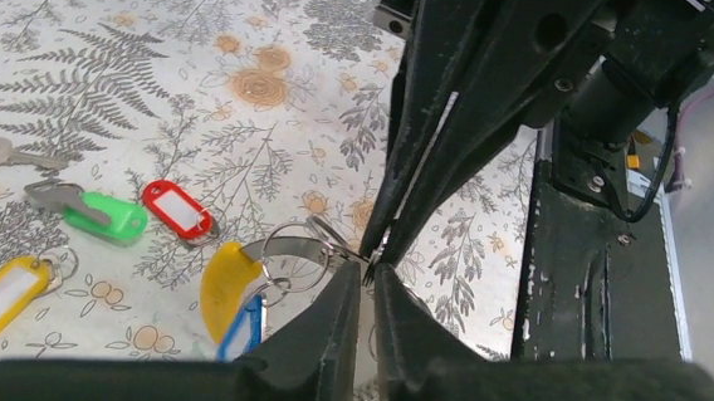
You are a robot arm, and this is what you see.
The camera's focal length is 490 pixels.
1. After a horizontal flip of the picture, which one should I tell a viewer is the leftmost, the red-tagged key at [165, 199] or the yellow tag at [23, 278]?
(a) the yellow tag
(b) the red-tagged key
(b)
2. If the red-tagged key at [165, 199] were pushed sideways until it fit snugly against the yellow tag at [23, 278], which way would it travel in the photo, right or left?
(a) right
(b) left
(b)
